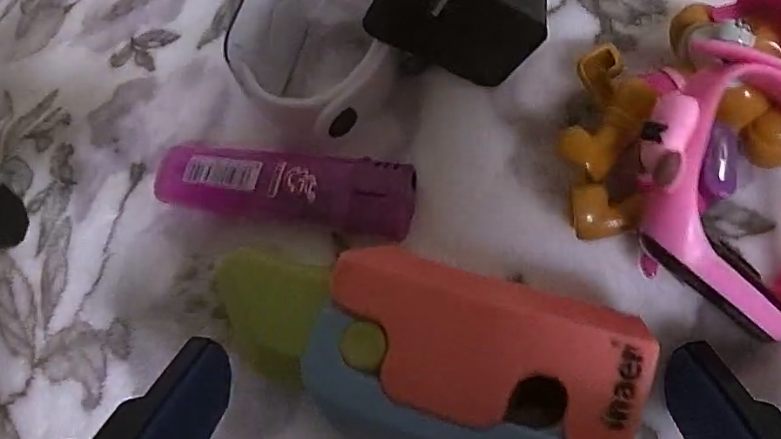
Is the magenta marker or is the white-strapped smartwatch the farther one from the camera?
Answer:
white-strapped smartwatch
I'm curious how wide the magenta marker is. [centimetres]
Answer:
1.7
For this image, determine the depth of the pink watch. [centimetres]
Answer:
9.0
